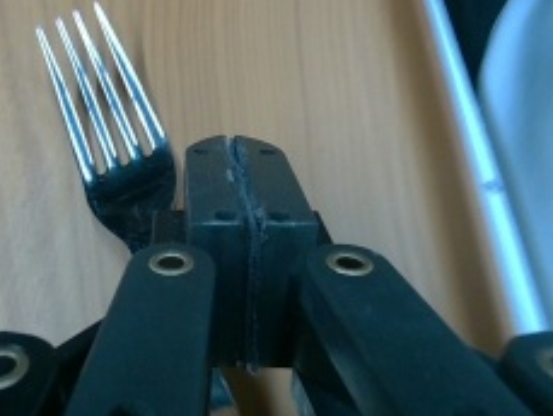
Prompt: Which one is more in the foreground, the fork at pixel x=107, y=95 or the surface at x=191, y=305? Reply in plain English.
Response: Going with the surface at x=191, y=305.

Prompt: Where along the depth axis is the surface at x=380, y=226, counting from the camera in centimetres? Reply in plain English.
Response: Roughly 12.6 cm from the viewpoint.

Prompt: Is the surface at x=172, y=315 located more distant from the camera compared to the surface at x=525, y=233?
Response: No

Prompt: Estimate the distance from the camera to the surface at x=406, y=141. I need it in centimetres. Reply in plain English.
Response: I'd estimate 13.3 cm.

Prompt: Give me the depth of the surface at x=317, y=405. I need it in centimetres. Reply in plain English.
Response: Looks like 8.1 cm.

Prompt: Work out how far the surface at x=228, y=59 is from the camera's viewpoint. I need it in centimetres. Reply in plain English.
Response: The surface at x=228, y=59 sits about 14.3 cm away.

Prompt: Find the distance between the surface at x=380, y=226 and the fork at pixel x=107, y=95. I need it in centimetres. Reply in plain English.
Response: My estimate is 8.0 cm.

